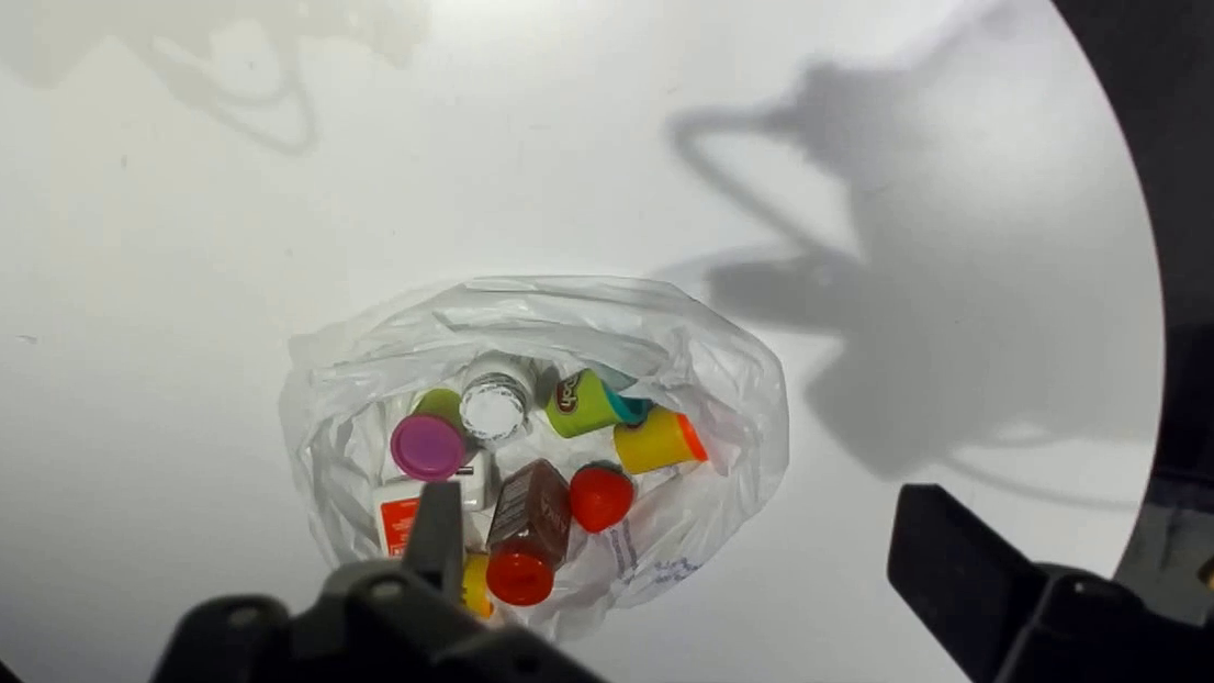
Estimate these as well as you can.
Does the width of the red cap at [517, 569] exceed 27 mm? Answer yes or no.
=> yes
